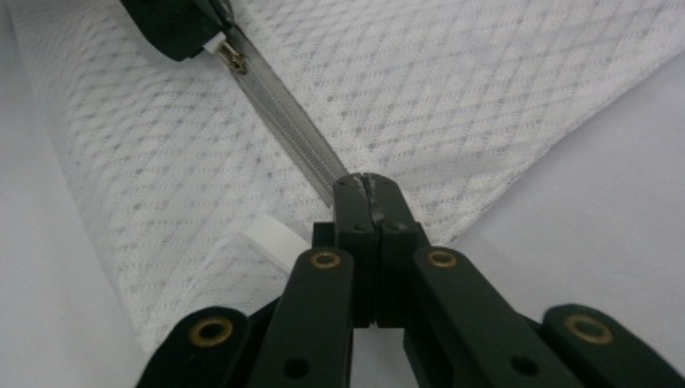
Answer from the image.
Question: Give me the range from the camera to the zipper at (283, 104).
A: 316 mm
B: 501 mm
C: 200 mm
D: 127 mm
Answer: D

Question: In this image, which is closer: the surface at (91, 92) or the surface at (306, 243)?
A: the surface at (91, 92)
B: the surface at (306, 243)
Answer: B

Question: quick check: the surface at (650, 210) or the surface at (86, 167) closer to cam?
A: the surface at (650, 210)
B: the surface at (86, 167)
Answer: A

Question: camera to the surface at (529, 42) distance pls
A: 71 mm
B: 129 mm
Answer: B

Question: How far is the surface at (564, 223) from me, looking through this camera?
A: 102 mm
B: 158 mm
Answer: A

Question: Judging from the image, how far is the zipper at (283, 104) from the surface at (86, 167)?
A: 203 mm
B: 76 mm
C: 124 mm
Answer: B

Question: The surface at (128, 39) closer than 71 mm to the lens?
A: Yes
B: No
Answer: B

